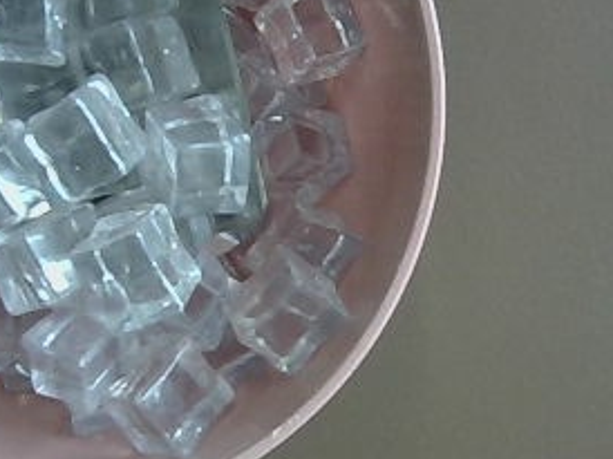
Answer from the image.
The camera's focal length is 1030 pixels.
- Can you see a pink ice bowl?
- yes
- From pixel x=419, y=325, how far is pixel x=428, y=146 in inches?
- 4.4 in
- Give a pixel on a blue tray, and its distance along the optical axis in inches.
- blue tray not found
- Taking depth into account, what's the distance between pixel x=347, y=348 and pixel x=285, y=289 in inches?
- 1.1 in
